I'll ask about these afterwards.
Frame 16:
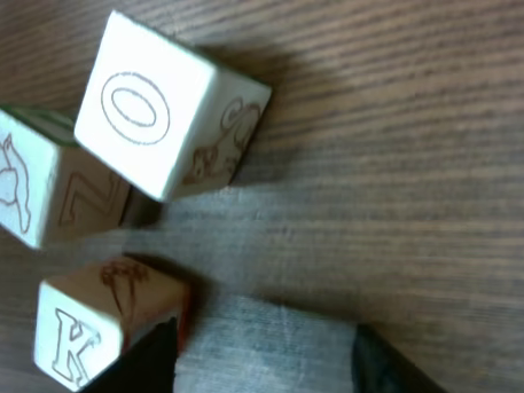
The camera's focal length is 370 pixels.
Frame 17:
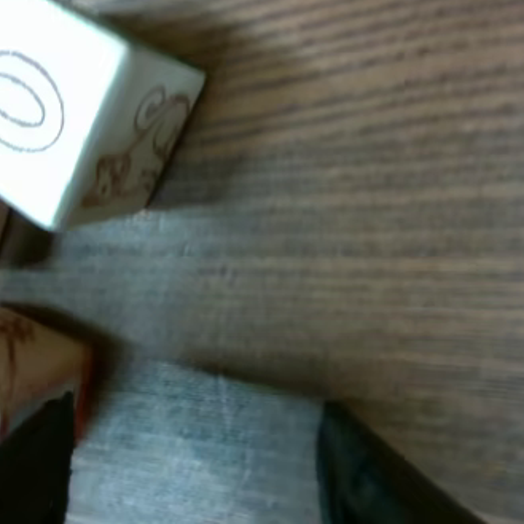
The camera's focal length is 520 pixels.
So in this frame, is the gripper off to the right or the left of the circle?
Right

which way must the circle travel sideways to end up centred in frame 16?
Right

